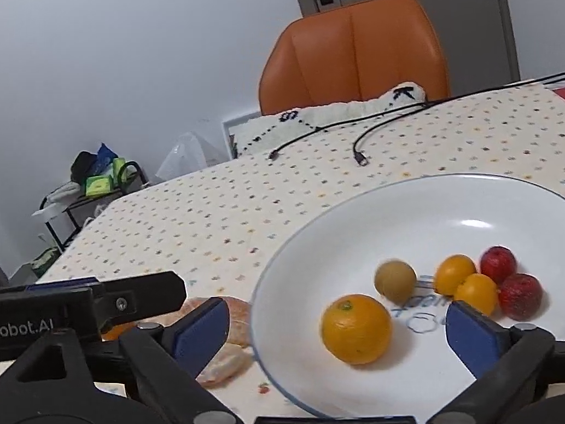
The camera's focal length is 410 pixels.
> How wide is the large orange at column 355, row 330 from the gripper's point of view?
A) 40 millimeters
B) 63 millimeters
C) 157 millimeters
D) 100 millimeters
A) 40 millimeters
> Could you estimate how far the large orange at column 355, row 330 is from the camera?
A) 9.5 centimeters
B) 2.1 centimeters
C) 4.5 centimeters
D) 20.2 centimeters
D) 20.2 centimeters
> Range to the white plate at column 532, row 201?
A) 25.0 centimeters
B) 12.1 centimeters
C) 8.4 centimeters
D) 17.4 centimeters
A) 25.0 centimeters
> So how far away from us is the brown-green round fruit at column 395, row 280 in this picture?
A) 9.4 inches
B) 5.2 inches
A) 9.4 inches
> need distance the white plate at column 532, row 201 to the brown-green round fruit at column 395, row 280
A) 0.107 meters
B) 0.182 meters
A) 0.107 meters
